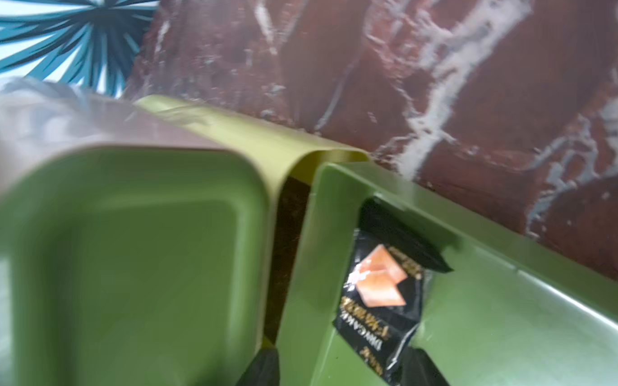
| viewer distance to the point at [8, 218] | 70 mm |
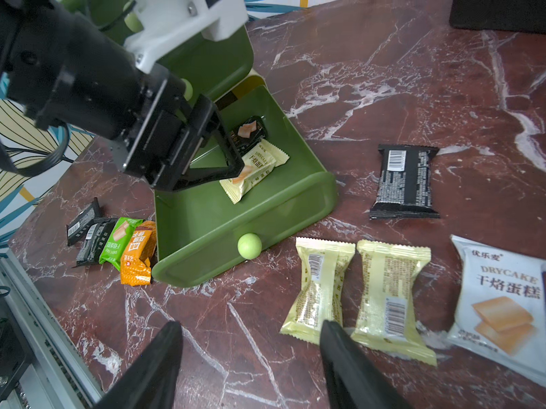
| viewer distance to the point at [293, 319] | 205 mm |
